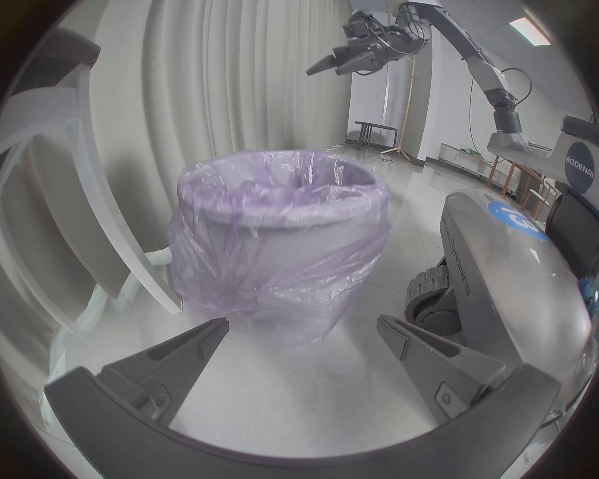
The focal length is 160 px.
Prompt: Which is farther from the spot the photo was taken from, the spot at pixel (203, 215) or the spot at pixel (213, 123)?
Response: Given the spot at pixel (203, 215) and the spot at pixel (213, 123), the farther one from the lens is the spot at pixel (213, 123).

Prompt: Which is farther from the spot the photo was taken from, the spot at pixel (409, 169) or the spot at pixel (189, 223)?
Response: Given the spot at pixel (409, 169) and the spot at pixel (189, 223), the farther one from the lens is the spot at pixel (409, 169).

Prompt: Which is farther from the spot the photo was taken from, the spot at pixel (413, 164) or the spot at pixel (397, 167)?
Response: Given the spot at pixel (413, 164) and the spot at pixel (397, 167), the farther one from the lens is the spot at pixel (413, 164).

